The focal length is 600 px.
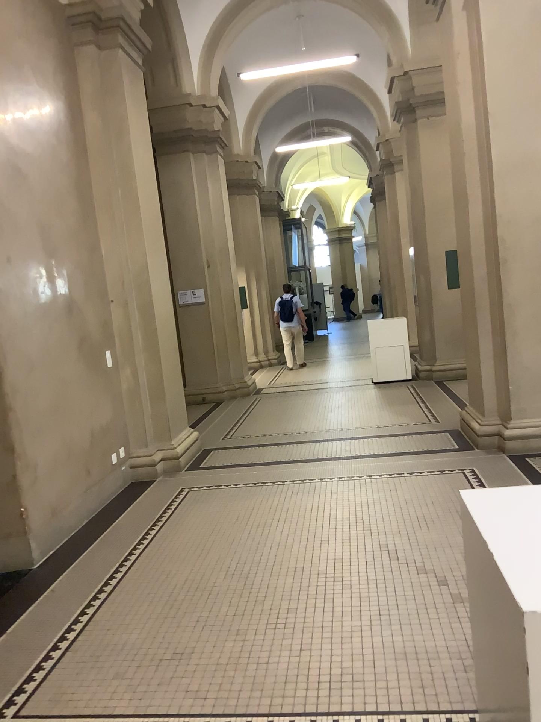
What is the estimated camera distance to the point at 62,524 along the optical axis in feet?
14.1

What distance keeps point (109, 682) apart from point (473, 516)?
192 cm

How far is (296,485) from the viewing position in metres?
4.87

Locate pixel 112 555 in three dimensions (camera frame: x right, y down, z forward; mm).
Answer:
(-1011, 1307, 3873)

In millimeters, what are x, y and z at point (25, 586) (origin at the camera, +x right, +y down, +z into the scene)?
(-1447, 1384, 3557)

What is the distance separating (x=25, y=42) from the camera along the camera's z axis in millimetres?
4332

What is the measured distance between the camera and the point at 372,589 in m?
3.06

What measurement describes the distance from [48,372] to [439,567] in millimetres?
2891

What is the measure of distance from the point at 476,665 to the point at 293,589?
174 cm

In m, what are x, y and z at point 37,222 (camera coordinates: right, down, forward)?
(-1.67, -0.93, 4.29)

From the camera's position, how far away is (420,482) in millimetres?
4578

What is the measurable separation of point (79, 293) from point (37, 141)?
1.19m

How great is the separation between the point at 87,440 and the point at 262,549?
1.87 m

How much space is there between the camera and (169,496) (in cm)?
493

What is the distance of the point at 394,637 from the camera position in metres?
2.62

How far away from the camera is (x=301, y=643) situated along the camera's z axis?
266 cm

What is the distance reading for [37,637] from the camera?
2.95 meters
